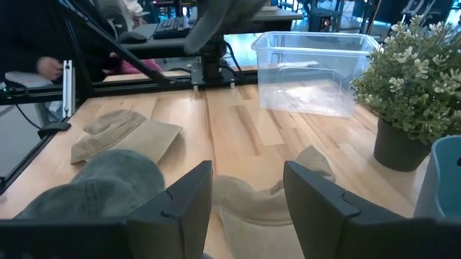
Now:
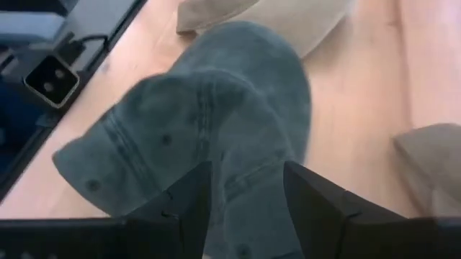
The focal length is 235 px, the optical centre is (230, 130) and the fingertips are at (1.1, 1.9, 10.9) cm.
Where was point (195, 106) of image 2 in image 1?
[84, 200]
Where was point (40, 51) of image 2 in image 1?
out of view
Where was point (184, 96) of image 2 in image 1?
[76, 196]
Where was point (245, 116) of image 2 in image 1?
[117, 196]
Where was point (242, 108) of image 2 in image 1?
[114, 193]
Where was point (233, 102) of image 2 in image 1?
[108, 191]
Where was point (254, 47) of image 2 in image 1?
[123, 161]
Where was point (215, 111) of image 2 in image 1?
[98, 200]
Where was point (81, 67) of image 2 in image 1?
out of view
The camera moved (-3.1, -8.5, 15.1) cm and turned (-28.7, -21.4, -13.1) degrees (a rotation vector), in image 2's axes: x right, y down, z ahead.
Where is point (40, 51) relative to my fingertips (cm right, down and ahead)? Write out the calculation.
In image 1: out of view, so can't triangulate
Depth by eye ≈ 22.6 cm
Right of the camera ≈ -18.5 cm
Down from the camera ≈ -7.8 cm
From the fingertips = (right, down, depth) − fingertips = (-18.5, -7.8, 22.6) − (1.1, 1.9, 10.9) = (-19.6, -9.7, 11.7) cm
If I closed now, would that point be between the fingertips? no
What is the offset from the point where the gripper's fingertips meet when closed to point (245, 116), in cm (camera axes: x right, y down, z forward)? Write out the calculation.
In image 1: (117, 196)
Lens distortion: small
With the camera's turn undone = (117, 196) rotated by (28.7, 21.4, 13.1) degrees = (215, 59)
Parallax in y = 59 − 116 = -57 px
Pixels from centre = 59 − 130 = -71 px
Depth = (focal length × move down − pixels from centre × move ahead) ÷ parallax = (235 × (-8.5) − (-71) × 15.1) ÷ (-57) = (-1997.5 − (-1072.1)) ÷ (-57) = -925.4 ÷ (-57) = 16.2 cm
Right of the camera = (x − centre x) × depth ÷ focal length = (245 − 230) × 16.2 ÷ 235 = 1.0 cm
Down from the camera = (y − centre y) × depth ÷ focal length = (116 − 130) × 16.2 ÷ 235 = -1.0 cm
From the fingertips = (right, down, depth) − fingertips = (1.0, -1.0, 16.2) − (1.1, 1.9, 10.9) = (-0.1, -2.9, 5.3) cm
If I closed now, would that point be between the fingertips? no
